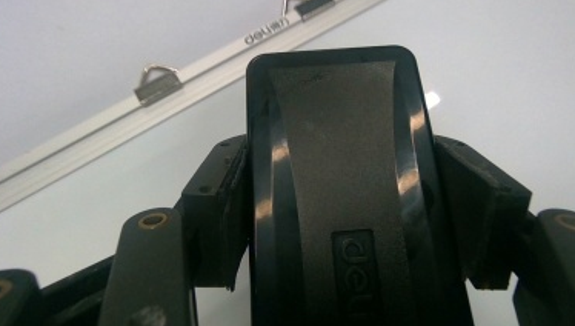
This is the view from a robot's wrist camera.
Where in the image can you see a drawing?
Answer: not visible
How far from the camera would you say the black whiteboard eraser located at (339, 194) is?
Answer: approx. 7.3 cm
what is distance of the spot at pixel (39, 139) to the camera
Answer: approx. 15.2 cm
